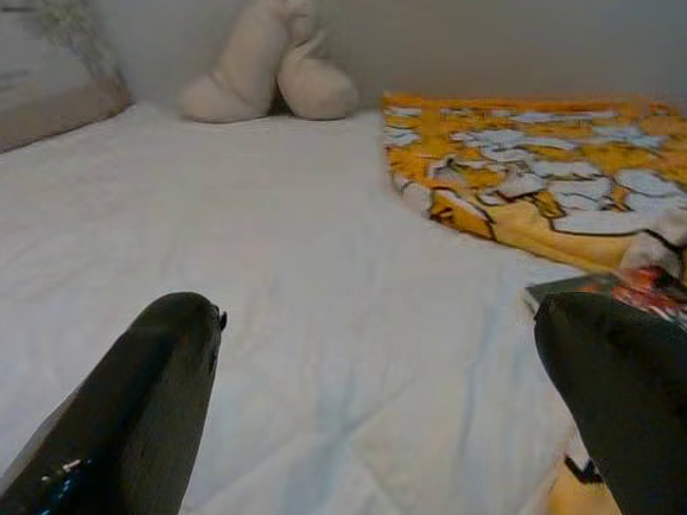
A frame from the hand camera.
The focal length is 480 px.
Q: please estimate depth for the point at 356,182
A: 771 millimeters.
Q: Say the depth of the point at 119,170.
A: 840 millimeters.
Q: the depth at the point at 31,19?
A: 1036 millimeters.
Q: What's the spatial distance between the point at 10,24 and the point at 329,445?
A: 1104 millimeters.
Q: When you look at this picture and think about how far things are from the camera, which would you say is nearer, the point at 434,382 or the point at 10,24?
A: The point at 434,382.
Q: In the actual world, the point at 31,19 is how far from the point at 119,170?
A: 490 millimeters.
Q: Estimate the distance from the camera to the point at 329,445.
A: 333 millimeters.
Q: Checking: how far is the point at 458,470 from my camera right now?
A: 316 millimeters.
